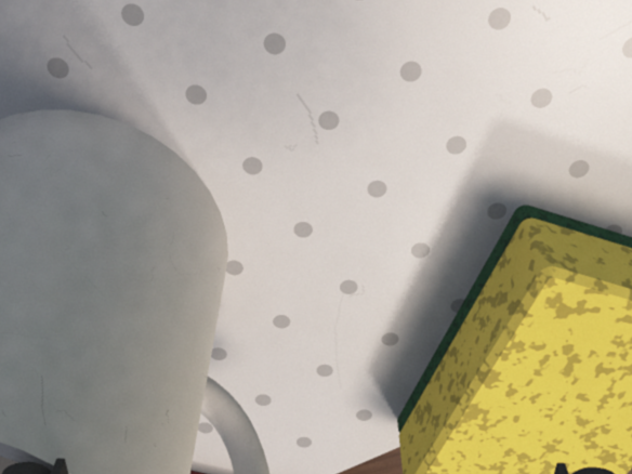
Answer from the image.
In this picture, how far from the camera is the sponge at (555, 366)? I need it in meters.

0.206 m.

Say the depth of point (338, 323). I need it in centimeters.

24.1 cm.

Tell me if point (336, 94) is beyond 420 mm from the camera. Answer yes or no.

No.

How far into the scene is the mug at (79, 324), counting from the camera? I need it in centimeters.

14.2 cm.

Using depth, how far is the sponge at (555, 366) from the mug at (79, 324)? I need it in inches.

5.0 in.

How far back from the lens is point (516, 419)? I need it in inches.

8.6 in.

